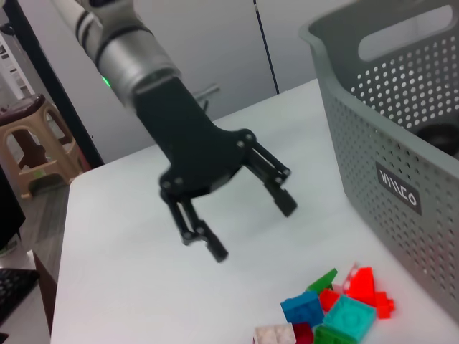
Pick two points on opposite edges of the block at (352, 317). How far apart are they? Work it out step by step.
Physical span ~ 3.2 cm
Edges: (333, 308), (370, 326)
Span in pixels = sqrt((370 - 333)**2 + (326 - 308)**2) = 41 px
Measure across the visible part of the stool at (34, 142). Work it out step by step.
Physical span ~ 43.4 cm
Edges: (14, 104), (51, 174)
Span in pixels = sqrt((51 - 14)**2 + (174 - 104)**2) = 79 px
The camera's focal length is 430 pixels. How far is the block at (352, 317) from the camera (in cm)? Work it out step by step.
Depth = focal length * physical span / span in pixels = 430 * 3.2 / 41 = 33.6 cm
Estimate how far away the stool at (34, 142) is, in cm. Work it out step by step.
Depth = focal length * physical span / span in pixels = 430 * 43.4 / 79 = 236.2 cm
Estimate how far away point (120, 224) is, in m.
0.59
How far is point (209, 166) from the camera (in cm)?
35.0
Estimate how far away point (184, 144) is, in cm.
35.3
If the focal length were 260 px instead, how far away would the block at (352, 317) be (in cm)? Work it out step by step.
Depth = focal length * physical span / span in pixels = 260 * 3.2 / 41 = 20.3 cm
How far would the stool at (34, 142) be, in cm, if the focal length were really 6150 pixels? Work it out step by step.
Depth = focal length * physical span / span in pixels = 6150 * 43.4 / 79 = 3378.6 cm
